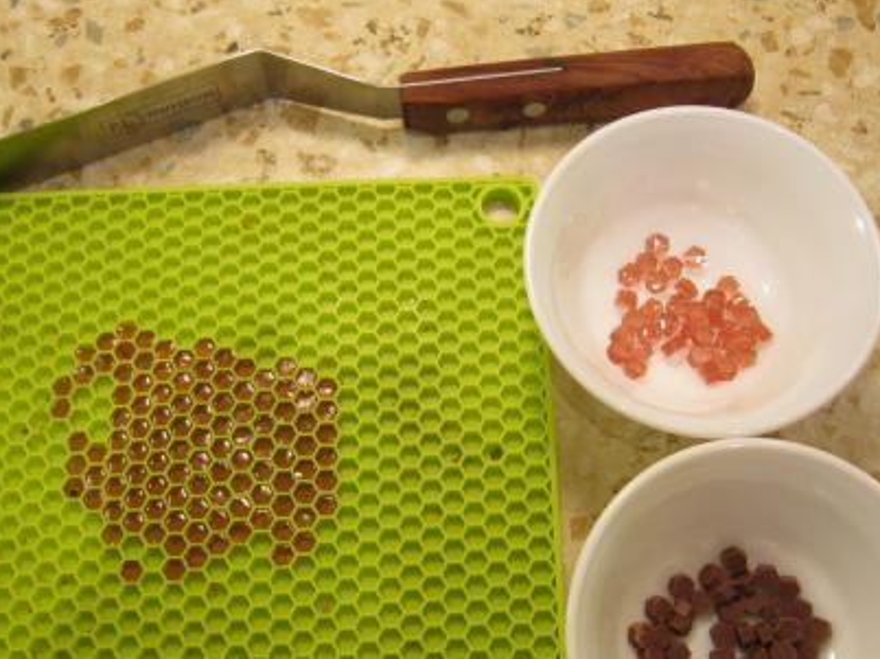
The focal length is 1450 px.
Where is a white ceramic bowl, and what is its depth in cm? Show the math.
Position in the image: (738, 235)
Opposite edges: (541, 195), (878, 327)
Size in pixels = √((878 - 541)² + (327 - 195)²) = 362 px
Real size ≈ 10.2 cm
Distance = focal length × real size / size in pixels = 1450 × 10.2 / 362 = 40.9 cm
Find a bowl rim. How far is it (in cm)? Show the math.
Position in the image: (655, 412)
Opposite edges: (533, 211), (865, 360)
Size in pixels = √((865 - 533)² + (360 - 211)²) = 364 px
Real size ≈ 9.3 cm
Distance = focal length × real size / size in pixels = 1450 × 9.3 / 364 = 37.0 cm
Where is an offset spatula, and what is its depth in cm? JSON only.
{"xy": [355, 97], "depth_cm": 43.7}
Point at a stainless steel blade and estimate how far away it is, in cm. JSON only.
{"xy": [139, 125], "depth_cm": 43.8}
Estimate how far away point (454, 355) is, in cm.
41.8
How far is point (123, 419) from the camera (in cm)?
41.4
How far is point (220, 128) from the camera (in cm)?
44.7
